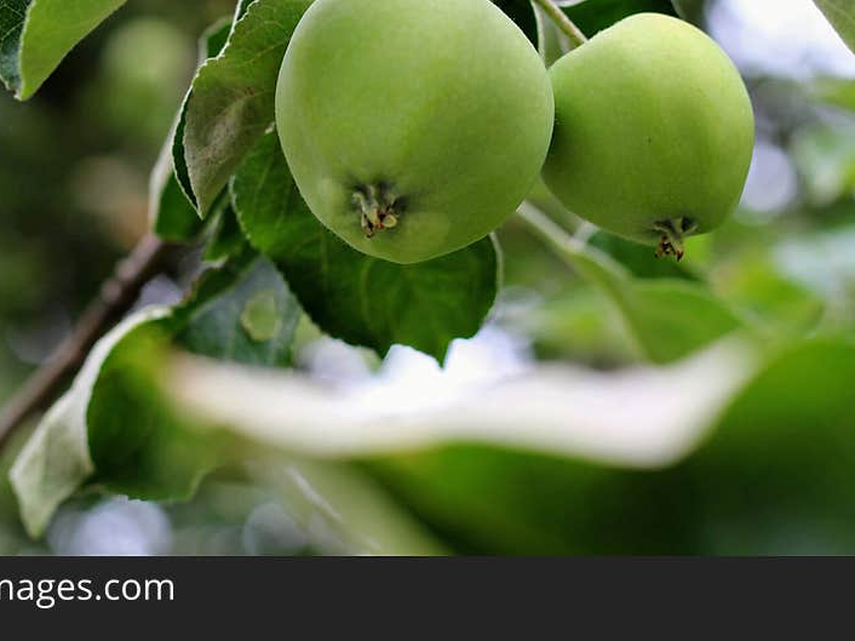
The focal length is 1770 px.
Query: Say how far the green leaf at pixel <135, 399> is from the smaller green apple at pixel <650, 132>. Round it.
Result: about 12cm
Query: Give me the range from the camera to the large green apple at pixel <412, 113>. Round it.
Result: about 25cm
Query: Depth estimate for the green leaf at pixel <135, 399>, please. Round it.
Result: about 34cm
